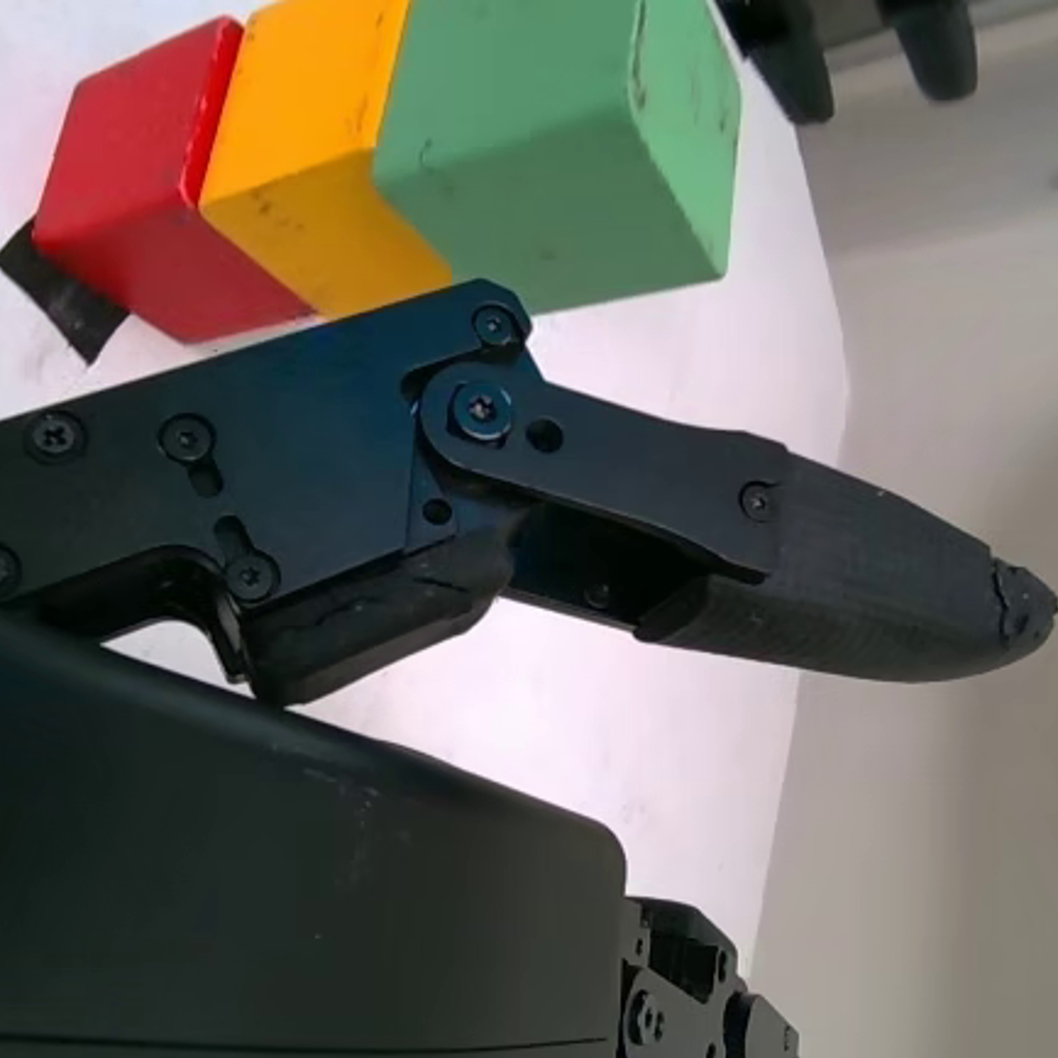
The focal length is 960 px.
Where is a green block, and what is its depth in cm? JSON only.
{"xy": [560, 133], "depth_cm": 15.2}
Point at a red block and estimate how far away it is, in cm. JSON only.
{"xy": [120, 221], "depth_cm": 19.7}
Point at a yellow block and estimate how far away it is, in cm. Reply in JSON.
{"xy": [294, 196], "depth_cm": 18.1}
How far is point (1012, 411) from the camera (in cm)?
119.2
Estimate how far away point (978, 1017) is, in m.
0.842
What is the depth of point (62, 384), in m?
0.217
